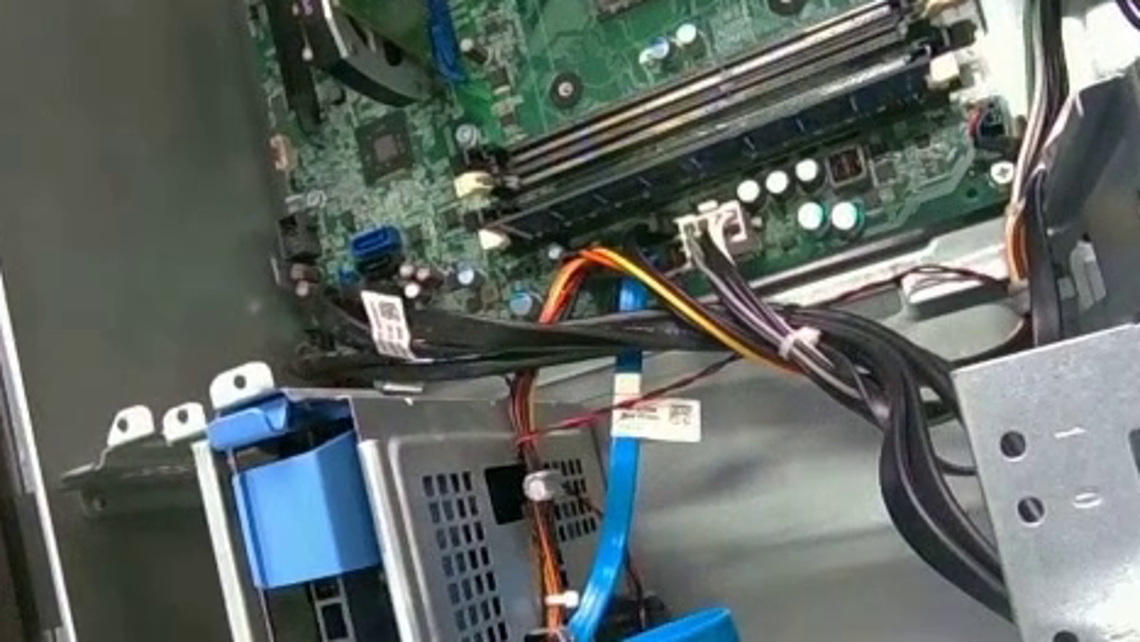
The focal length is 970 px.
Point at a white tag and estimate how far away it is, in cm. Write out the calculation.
Position in the image: (386, 311)
Endpoints: (380, 294), (399, 357)
Apparent size = √((399 − 380)² + (357 − 294)²) = 66 px
Real size ≈ 2.0 cm
Depth = focal length × real size / apparent size = 970 × 2.0 / 66 = 29.4 cm
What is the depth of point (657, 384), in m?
0.28
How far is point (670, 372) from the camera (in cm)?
27.7
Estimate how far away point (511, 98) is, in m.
0.34
